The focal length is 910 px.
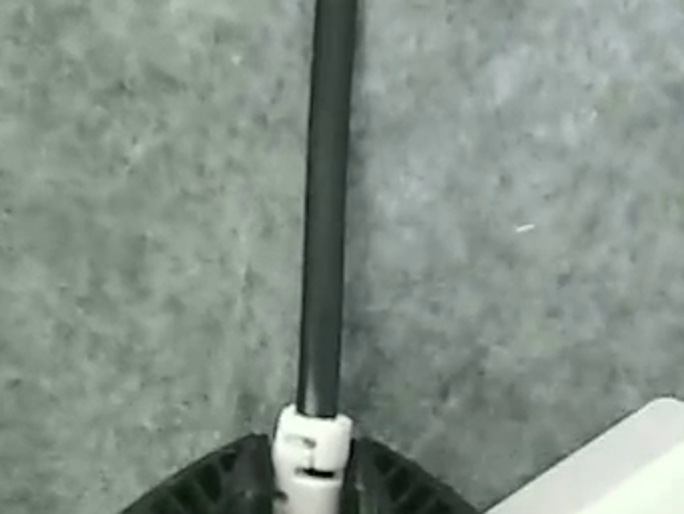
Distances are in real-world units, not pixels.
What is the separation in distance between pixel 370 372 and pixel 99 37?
5.5 cm

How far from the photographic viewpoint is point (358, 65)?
11.5 centimetres

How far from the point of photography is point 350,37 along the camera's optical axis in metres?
0.113

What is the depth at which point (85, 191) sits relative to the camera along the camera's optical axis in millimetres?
118

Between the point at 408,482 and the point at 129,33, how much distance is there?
0.066m

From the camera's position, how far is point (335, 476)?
11.6 cm

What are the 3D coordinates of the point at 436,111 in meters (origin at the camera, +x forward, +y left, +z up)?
(0.116, -0.012, 0.018)

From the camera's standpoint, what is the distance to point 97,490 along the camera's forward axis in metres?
0.124

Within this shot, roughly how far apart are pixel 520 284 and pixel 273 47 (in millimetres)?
44

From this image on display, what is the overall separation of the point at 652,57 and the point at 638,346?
37mm

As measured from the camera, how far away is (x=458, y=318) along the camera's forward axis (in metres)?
0.120

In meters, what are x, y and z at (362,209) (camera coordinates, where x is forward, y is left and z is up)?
(0.118, -0.003, 0.006)

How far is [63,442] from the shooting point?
123 mm

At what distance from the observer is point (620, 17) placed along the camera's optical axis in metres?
0.115

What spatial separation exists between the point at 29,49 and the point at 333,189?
0.042 meters

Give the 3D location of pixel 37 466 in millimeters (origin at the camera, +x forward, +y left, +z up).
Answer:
(123, 42, -29)

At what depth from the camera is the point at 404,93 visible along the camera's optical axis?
0.116 metres
